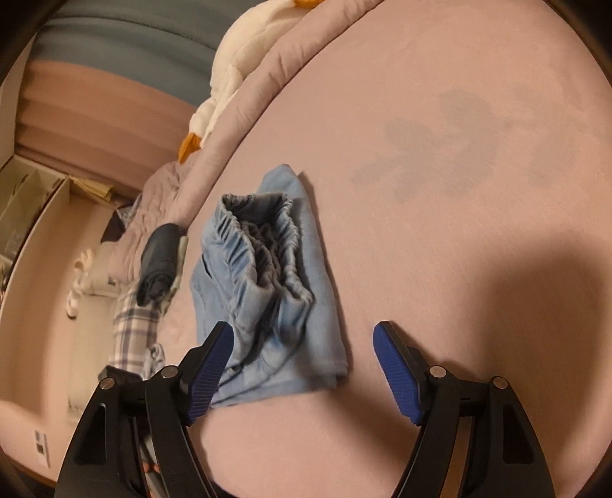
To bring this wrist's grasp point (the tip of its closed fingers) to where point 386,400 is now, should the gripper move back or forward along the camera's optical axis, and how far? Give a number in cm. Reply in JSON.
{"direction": "back", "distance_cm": 3.9}

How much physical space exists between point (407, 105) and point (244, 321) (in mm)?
181

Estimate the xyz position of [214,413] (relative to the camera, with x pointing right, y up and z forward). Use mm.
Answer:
(-104, -170, 213)

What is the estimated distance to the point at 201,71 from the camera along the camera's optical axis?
833 mm

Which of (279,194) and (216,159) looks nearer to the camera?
(279,194)

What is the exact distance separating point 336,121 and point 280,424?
0.851 feet

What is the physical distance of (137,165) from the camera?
1.18m

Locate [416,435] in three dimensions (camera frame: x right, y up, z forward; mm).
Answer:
(46, -72, 72)

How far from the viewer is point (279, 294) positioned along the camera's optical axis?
133mm

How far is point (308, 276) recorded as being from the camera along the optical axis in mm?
143

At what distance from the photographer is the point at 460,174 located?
0.09m

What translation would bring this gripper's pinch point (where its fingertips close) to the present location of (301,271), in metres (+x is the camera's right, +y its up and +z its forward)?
(-0.004, 0.032, 0.018)

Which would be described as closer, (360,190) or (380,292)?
(380,292)

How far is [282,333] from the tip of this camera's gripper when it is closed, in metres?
0.02

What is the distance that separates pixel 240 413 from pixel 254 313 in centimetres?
12.1

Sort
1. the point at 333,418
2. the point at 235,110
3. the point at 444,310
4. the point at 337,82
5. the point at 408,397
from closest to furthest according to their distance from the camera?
the point at 408,397, the point at 444,310, the point at 333,418, the point at 337,82, the point at 235,110

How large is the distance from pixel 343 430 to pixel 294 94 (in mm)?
441

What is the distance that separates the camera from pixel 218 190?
1.670ft

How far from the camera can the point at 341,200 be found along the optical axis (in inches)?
6.19

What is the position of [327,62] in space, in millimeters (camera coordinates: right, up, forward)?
(34, 318, 274)

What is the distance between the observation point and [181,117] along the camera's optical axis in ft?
3.40

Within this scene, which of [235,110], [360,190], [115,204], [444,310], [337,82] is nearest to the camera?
[444,310]

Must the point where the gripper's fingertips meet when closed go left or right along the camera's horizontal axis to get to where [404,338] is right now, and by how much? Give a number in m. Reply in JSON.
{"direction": "right", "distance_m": 0.042}

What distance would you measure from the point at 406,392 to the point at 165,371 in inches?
3.38

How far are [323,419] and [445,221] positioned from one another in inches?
4.77

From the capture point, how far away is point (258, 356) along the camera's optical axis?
144 millimetres

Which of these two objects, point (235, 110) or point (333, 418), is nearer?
point (333, 418)
